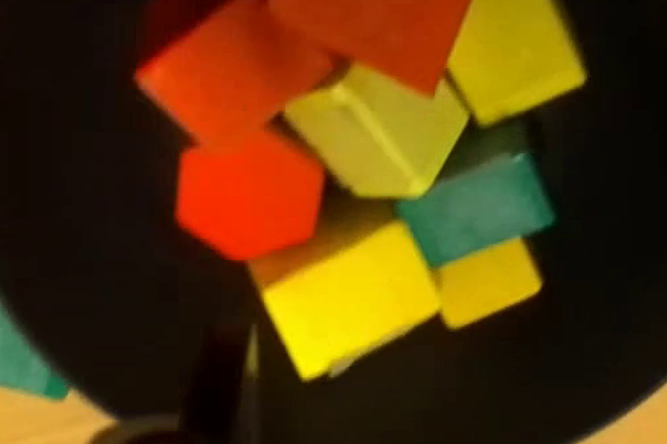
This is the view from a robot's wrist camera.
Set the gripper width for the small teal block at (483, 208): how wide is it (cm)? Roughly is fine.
3
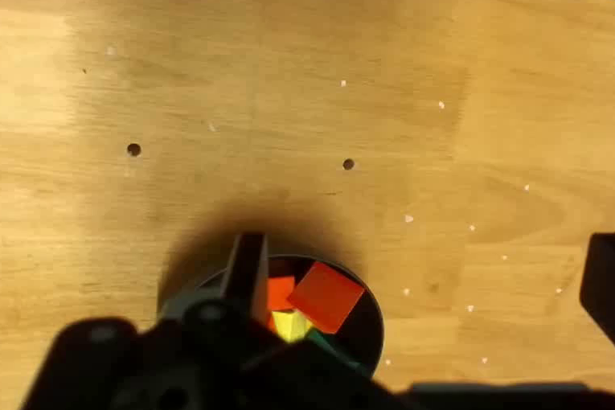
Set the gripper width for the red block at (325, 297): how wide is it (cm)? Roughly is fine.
4
